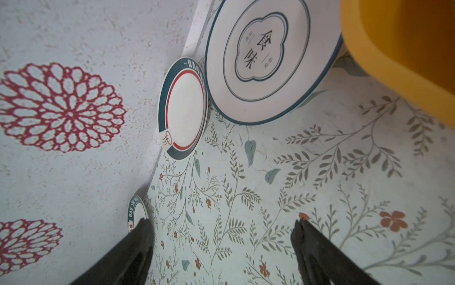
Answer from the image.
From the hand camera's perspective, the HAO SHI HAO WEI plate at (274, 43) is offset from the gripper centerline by 3.8 inches up.
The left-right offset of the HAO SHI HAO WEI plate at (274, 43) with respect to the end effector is 2.3 inches right.
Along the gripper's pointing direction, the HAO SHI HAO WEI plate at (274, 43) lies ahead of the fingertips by 5.7 inches.
